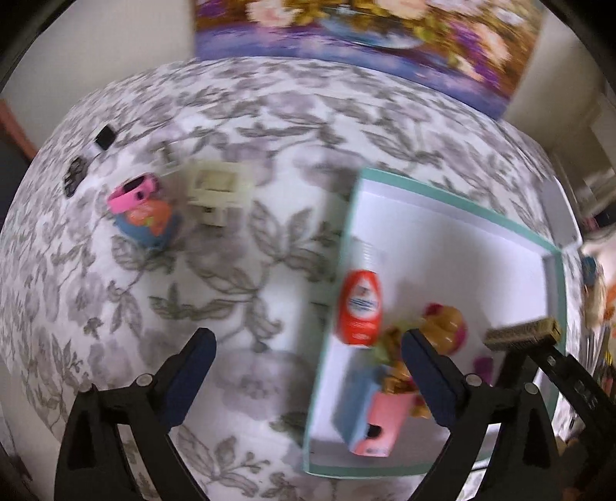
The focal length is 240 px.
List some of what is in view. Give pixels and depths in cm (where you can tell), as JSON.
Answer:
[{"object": "pink-blue box", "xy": [375, 420], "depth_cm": 12.9}, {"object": "teal-rimmed white tray", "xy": [454, 204], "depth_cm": 18.2}, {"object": "gold lighter", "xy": [519, 333]}, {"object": "red-white bottle", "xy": [360, 304], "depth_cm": 15.2}, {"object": "bear toy", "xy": [442, 327], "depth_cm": 13.2}]

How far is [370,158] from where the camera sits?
0.706 feet

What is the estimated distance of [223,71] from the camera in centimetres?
27.0

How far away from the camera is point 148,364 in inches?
5.95

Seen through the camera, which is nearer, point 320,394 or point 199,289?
point 320,394

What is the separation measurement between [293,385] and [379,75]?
0.427 metres

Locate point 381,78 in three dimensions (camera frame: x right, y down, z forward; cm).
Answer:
(11.7, -29.4, 27.3)

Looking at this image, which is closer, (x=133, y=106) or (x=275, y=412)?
(x=275, y=412)

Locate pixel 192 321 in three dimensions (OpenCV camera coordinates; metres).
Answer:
(-0.089, 0.044, 0.165)

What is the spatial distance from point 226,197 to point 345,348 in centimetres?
14.5

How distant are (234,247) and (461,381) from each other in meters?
0.174

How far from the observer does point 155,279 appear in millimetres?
173

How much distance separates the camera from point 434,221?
19.5cm

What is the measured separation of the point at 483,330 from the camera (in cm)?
16.7

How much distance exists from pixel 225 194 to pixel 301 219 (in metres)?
0.065

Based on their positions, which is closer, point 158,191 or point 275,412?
point 275,412

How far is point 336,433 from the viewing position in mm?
143

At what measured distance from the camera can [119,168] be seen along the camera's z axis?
0.677 ft
